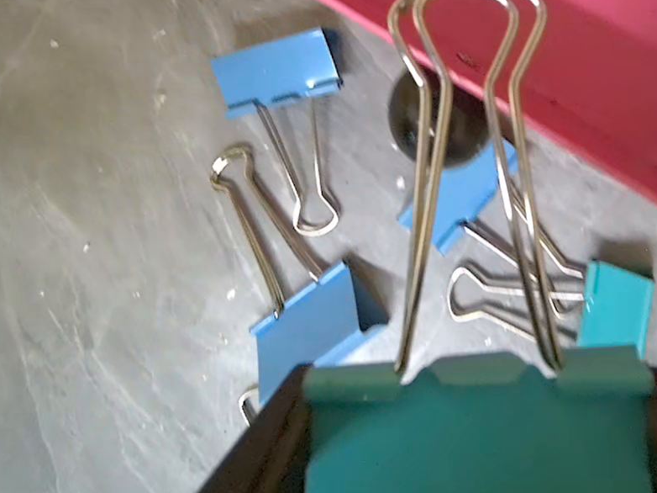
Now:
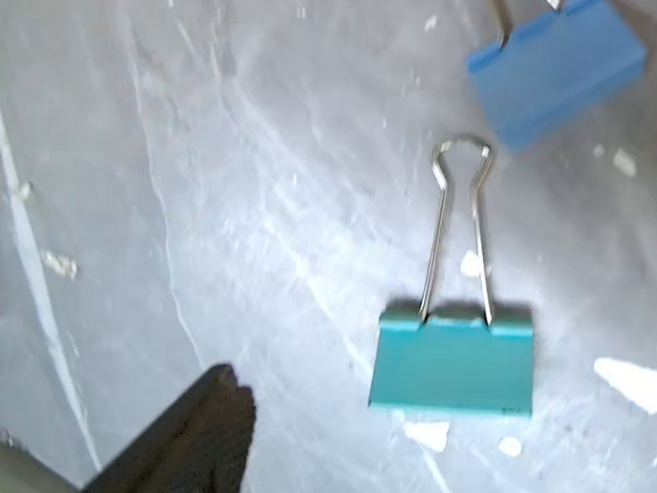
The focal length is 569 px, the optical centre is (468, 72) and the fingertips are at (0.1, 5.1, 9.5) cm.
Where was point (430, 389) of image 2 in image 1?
out of view
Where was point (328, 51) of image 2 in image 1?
[158, 323]
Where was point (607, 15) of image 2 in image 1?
[350, 284]
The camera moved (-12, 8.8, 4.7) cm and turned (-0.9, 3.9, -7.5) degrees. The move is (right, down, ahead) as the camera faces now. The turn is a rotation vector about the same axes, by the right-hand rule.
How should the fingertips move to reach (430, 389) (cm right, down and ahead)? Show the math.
Same point in image 1: out of view, so can't triangulate
Depth by eye ~ 17.8 cm
Right of the camera ~ -1.2 cm
Down from the camera ~ 9.3 cm
From the fingertips = (right, down, depth) - fingertips = (-1.2, 9.3, 17.8) - (0.1, 5.1, 9.5) = (-1.3, 4.2, 8.3) cm
Between the fingers? no
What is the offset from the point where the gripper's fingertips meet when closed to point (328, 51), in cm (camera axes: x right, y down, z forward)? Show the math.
Same point in image 1: (158, 323)
Lens distortion: small
Without the rotation = (158, 323) rotated by (0.9, -3.9, 7.5) degrees = (77, 276)
Parallax in x = 77 - 328 = -251 px
Pixels from centre = 77 - 468 = -391 px
Depth = (focal length * move right - pixels from centre * move ahead) / parallax = (569 * (-12) - (-391) * 4.7) / (-251) = (-6828 - (-1837.7)) / (-251) = -4990.3 / (-251) = 19.9 cm
Right of the camera = (x - centre x) * depth / focal length = (328 - 468) * 19.9 / 569 = -4.9 cm
Down from the camera = (y - centre y) * depth / focal length = (51 - 72) * 19.9 / 569 = -0.7 cm
From the fingertips = (right, down, depth) - fingertips = (-4.9, -0.7, 19.9) - (0.1, 5.1, 9.5) = (-5.0, -5.8, 10.4) cm
Between the fingers? no
